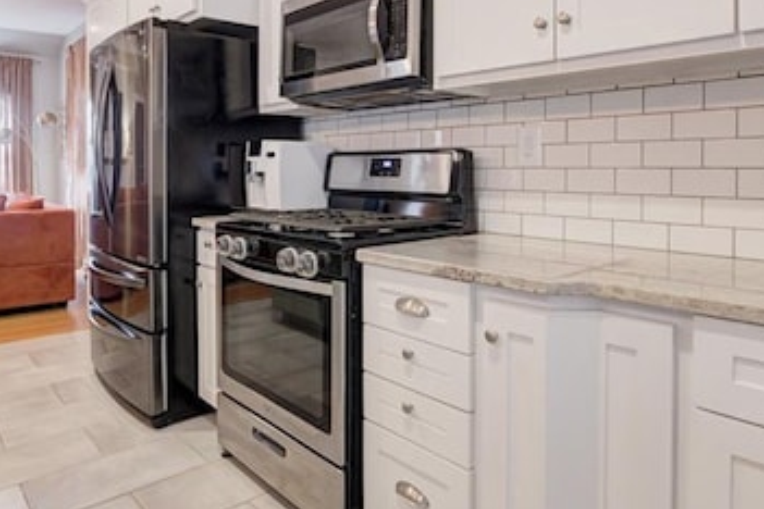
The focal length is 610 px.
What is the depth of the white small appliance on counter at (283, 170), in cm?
255.4
